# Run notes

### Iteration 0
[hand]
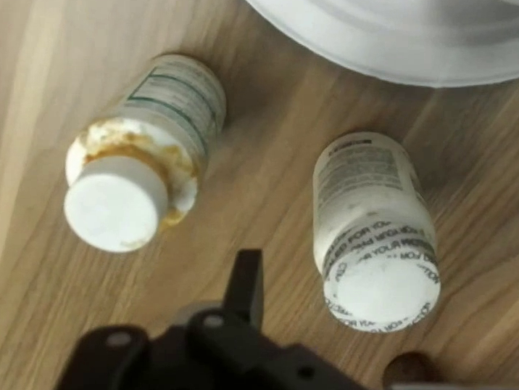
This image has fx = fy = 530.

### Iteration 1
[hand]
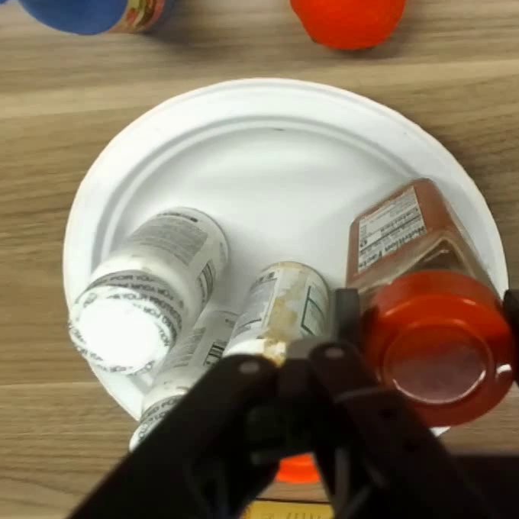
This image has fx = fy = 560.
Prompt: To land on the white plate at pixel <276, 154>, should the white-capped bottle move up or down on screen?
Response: up

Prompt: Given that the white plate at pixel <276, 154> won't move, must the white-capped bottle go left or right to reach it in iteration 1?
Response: right

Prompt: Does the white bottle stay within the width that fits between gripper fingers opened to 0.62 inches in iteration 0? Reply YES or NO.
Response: NO

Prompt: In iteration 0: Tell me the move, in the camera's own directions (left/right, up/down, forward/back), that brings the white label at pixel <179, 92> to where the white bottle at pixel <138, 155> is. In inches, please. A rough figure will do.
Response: 0 inches left, 1 inch down and 1 inch back

